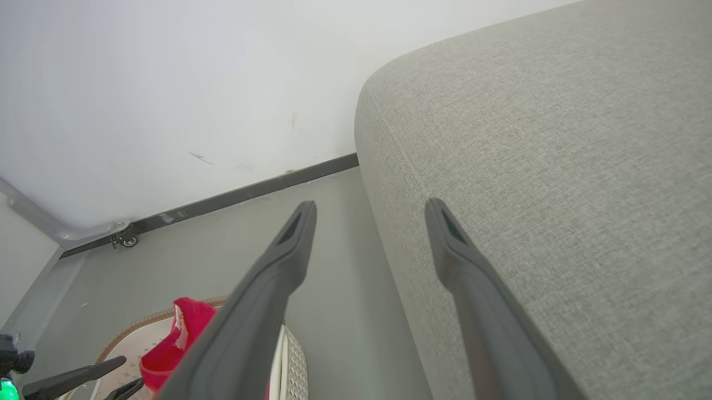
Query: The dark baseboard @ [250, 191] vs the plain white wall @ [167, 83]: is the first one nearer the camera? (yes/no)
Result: no
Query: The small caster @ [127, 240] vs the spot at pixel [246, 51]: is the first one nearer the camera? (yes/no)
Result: no
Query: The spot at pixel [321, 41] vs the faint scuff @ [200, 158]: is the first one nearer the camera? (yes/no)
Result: yes
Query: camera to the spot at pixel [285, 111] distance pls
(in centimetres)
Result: 69.5 centimetres
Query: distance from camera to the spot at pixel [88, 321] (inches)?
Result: 26.2 inches
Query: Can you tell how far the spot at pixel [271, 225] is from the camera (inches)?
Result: 30.0 inches
